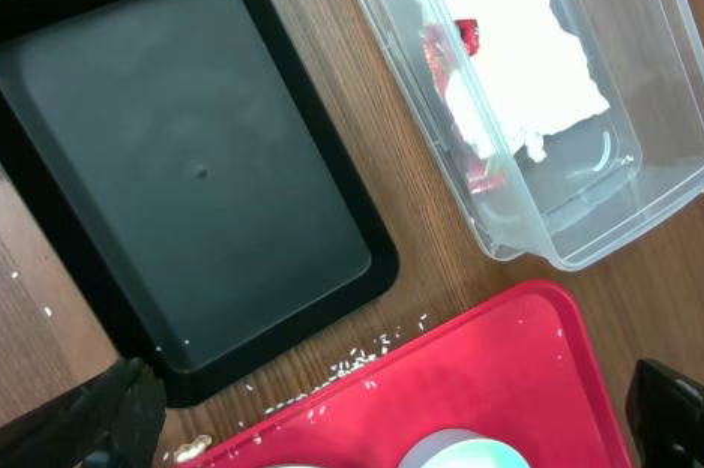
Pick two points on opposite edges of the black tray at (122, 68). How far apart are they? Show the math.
Real size: about 20.3 cm
Edges: (41, 225), (304, 68)
Size in the image = sqrt((304 - 41)^2 + (225 - 68)^2) = 306 px
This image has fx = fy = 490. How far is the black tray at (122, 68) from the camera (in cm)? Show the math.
Distance = focal length * real size / size in the image = 490 * 20.3 / 306 = 32.5 cm
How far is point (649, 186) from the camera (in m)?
0.417
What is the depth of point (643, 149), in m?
0.448
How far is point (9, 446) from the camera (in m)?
0.062
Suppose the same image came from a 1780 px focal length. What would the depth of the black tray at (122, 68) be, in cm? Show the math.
Distance = focal length * real size / size in the image = 1780 * 20.3 / 306 = 118.1 cm
